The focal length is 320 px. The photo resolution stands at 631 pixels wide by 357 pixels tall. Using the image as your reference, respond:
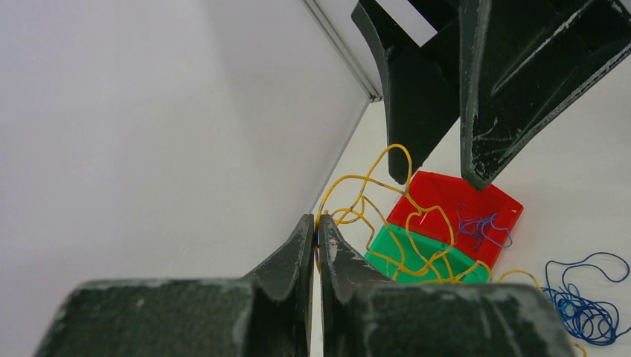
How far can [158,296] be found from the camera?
3.2 cm

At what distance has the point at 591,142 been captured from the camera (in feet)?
1.720

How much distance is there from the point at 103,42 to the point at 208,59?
0.643 ft

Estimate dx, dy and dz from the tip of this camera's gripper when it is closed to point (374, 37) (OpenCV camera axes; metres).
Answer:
(0.036, -0.109, 0.055)

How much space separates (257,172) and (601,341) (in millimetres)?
672

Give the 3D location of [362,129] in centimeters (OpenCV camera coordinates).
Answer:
(12.5, -15.1, 96.1)

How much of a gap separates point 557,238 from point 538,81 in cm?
45.1

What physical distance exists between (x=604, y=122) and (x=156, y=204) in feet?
2.694

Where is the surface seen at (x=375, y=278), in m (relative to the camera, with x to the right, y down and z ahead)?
(0.013, 0.023, 0.076)

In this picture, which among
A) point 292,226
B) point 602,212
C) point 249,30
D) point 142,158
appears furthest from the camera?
point 292,226

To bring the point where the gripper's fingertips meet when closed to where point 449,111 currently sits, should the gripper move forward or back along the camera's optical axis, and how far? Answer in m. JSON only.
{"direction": "forward", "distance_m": 0.058}

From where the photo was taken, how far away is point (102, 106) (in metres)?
0.574

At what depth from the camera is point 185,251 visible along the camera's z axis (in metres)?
0.676

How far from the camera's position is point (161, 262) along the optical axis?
0.643 m

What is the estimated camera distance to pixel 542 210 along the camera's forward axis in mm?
508

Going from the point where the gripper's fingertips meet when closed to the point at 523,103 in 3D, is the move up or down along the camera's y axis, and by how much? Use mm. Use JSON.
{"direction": "up", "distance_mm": 49}

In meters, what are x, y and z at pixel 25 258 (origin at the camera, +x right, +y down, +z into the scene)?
(-0.471, 0.126, 0.508)

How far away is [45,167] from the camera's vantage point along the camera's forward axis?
0.522 metres

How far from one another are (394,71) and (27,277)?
64.1cm

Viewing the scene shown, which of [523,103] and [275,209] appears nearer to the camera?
[523,103]

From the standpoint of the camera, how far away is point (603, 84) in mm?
574

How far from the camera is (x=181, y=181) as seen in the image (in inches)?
26.40

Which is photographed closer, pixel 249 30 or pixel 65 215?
pixel 65 215

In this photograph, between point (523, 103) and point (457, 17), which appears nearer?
point (523, 103)

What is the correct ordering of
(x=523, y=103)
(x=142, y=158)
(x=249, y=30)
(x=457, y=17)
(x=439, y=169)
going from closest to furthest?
(x=523, y=103) < (x=457, y=17) < (x=142, y=158) < (x=439, y=169) < (x=249, y=30)

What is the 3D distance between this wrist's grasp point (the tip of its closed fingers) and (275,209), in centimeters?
68.9

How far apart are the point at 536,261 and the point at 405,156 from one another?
40.2cm
